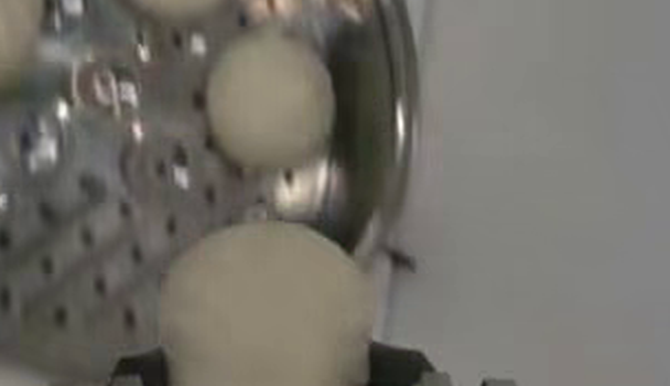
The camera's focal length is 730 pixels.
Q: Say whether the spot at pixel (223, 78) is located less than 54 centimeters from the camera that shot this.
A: yes
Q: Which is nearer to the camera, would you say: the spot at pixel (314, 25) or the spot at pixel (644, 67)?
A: the spot at pixel (314, 25)
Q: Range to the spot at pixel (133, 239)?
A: 36.9 centimeters
